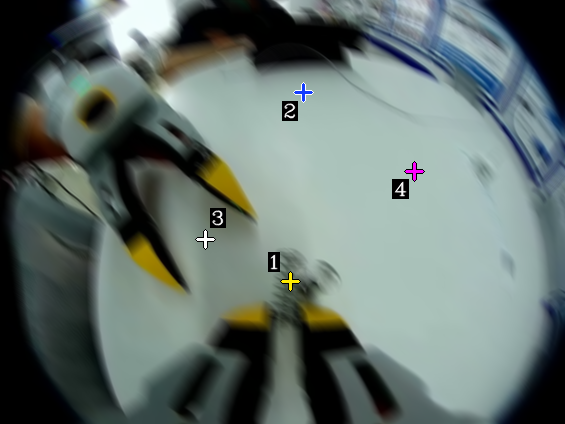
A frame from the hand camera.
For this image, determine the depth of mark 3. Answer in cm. 14.5 centimetres.
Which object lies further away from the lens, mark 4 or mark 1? Mark 4.
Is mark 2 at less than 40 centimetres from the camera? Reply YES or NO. YES.
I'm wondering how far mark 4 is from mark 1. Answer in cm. 18.8 centimetres.
